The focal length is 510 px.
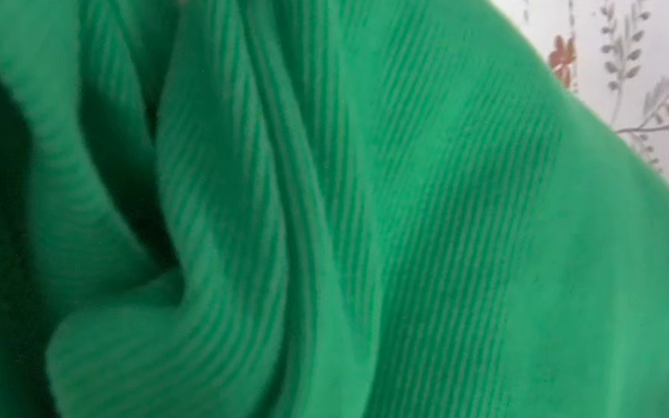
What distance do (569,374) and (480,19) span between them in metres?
0.077

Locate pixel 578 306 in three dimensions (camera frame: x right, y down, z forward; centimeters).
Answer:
(5.5, 2.2, 13.6)

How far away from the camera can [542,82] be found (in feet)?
0.441

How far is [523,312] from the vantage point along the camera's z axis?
0.398 feet

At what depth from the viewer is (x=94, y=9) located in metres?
0.072

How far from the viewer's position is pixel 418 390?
0.102 m

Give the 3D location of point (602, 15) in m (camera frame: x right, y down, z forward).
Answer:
(0.087, -0.060, 0.209)

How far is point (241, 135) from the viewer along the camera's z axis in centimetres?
7.4

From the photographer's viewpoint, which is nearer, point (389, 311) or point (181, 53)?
point (181, 53)

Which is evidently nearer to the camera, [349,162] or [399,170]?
[349,162]

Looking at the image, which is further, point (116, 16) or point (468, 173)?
point (468, 173)

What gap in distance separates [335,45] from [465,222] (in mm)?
48

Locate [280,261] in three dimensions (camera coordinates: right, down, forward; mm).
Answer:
(-8, 7, 74)

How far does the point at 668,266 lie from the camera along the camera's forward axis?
17.7 centimetres

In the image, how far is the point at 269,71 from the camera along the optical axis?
79 millimetres

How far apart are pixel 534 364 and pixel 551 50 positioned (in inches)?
4.08

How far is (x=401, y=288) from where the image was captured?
0.347 feet

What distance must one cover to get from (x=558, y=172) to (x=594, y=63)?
3.58 inches

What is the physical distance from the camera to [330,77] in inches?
3.27

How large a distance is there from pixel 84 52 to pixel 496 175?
88mm
